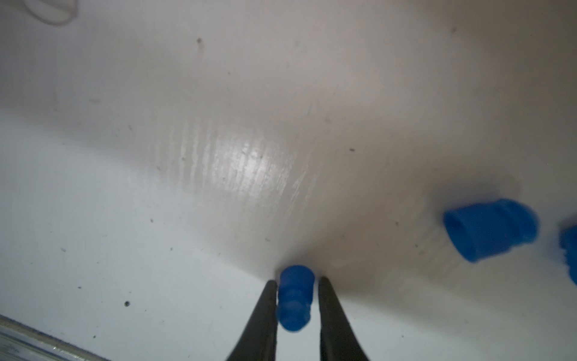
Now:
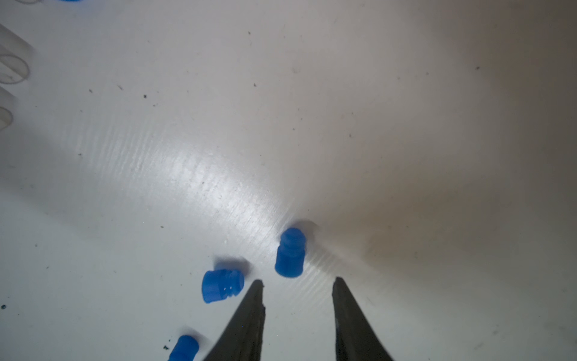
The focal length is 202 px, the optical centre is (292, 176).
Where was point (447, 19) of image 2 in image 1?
out of view
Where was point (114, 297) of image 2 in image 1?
[265, 272]
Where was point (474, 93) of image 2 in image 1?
out of view
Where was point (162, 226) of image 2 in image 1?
[349, 143]
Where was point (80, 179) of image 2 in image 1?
[203, 86]
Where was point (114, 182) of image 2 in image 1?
[262, 76]
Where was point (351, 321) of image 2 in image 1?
on the gripper
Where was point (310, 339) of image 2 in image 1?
out of view
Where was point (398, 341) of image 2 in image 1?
out of view
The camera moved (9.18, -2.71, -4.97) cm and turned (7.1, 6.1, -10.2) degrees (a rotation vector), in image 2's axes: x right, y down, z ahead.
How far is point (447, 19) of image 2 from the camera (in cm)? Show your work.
In image 1: out of view, so can't triangulate
Depth by eye ≈ 8.8 cm
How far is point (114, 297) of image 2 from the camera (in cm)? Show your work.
In image 1: (265, 272)
Lens distortion: small, but non-square pixels can throw off triangulation
Depth by eye ≈ 13.9 cm
